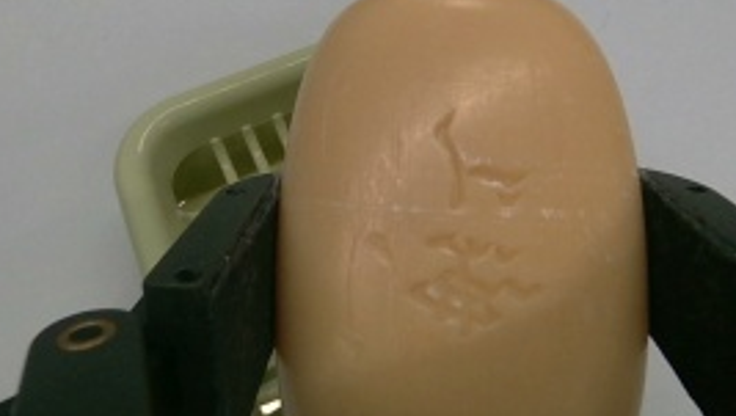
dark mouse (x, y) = Not in view
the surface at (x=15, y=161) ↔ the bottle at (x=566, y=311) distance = Not found
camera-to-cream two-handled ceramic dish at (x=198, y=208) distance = Not in frame
